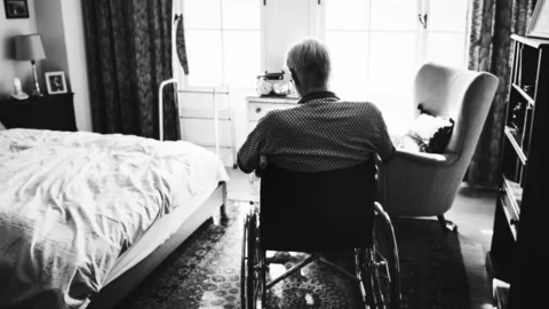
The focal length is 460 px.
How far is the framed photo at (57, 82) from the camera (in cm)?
428.5
